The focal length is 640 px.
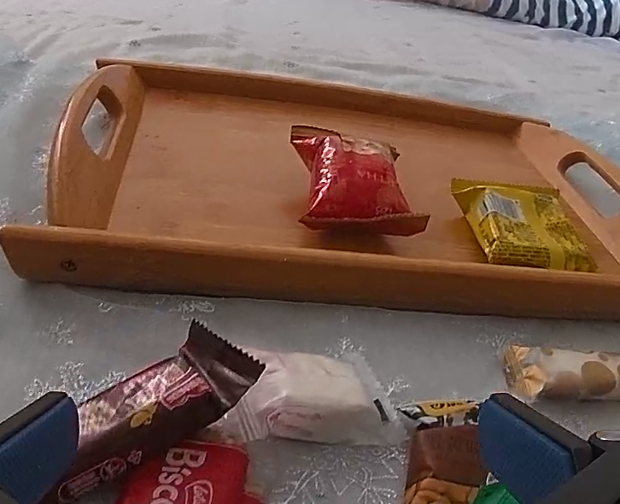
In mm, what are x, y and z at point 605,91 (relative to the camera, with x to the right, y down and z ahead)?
(442, -236, 857)

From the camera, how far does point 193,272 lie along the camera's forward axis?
26.7 cm

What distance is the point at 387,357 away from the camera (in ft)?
0.855

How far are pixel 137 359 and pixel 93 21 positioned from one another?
1.748 feet

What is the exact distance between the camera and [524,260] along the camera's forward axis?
320mm

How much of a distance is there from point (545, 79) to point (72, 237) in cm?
73.9

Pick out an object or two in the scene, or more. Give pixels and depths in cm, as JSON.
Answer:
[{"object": "brown bar", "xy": [150, 423], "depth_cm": 18.3}]

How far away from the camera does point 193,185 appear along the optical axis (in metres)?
0.347

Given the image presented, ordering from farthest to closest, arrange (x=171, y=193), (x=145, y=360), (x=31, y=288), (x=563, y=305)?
(x=171, y=193), (x=563, y=305), (x=31, y=288), (x=145, y=360)

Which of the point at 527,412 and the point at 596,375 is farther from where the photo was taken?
the point at 596,375

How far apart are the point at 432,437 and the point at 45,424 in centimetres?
13.5

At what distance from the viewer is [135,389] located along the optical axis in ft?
0.632

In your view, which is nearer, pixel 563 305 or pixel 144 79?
pixel 563 305

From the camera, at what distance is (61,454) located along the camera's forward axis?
0.404ft

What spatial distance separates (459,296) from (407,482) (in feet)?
0.368

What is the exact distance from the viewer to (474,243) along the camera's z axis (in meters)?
0.348

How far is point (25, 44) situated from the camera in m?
0.542

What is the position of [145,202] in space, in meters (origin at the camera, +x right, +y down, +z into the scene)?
(-0.085, -0.026, 0.323)
